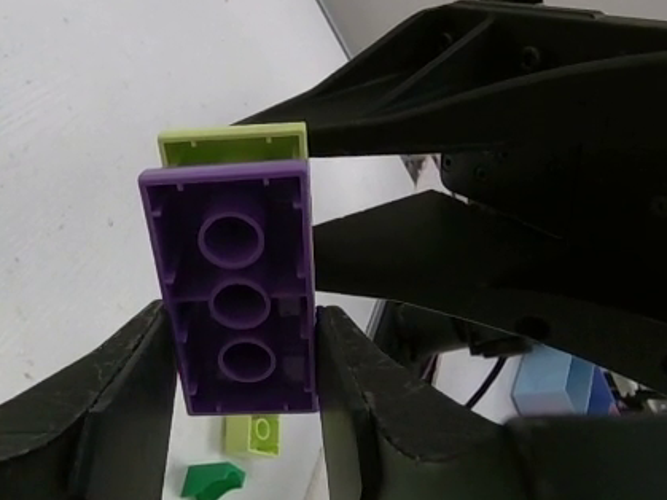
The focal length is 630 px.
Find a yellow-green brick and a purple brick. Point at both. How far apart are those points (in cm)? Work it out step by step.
Yellow-green brick: at (233, 145), depth ~ 13.1 cm
Purple brick: at (233, 287), depth ~ 13.9 cm
Gap across the image ~ 3.0 cm
Depth gap = 13.9 - 13.1 = 0.8 cm
Straight-line distance = sqrt(gap across the image**2 + depth gap**2) = sqrt(3.0**2 + 0.8**2) = 3.1 cm
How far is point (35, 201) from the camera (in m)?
0.33
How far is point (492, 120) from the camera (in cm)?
13.8
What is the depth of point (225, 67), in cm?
51.0
